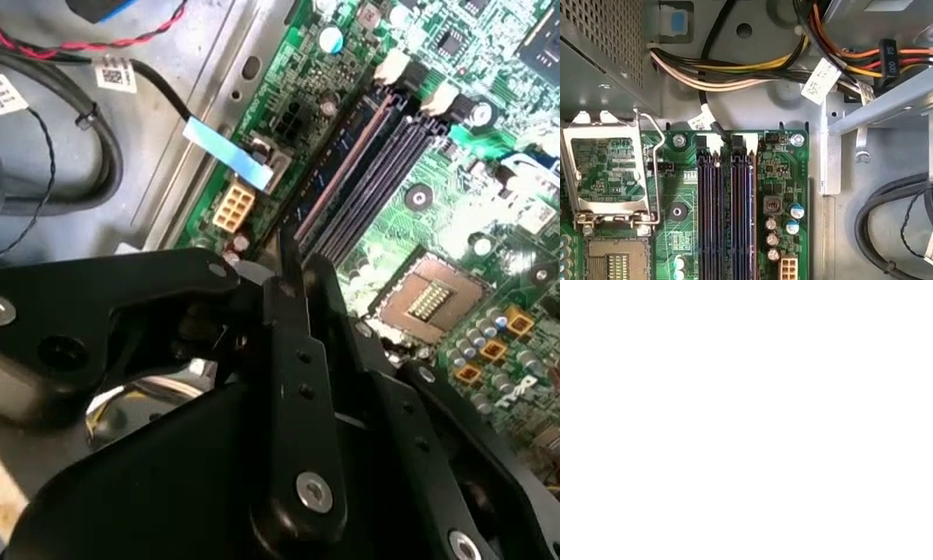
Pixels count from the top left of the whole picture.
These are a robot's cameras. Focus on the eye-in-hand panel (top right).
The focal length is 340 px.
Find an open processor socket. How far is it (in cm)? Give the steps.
Position in the image: (616, 270)
Edges: (586, 271), (649, 271)
Apparent size = 649 - 586 = 63 px
True size ≈ 4.0 cm
Distance = focal length * true size / apparent size = 340 * 4.0 / 63 = 21.6 cm
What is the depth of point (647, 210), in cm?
19.9
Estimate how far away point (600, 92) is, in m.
0.150
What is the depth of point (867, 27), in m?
0.170
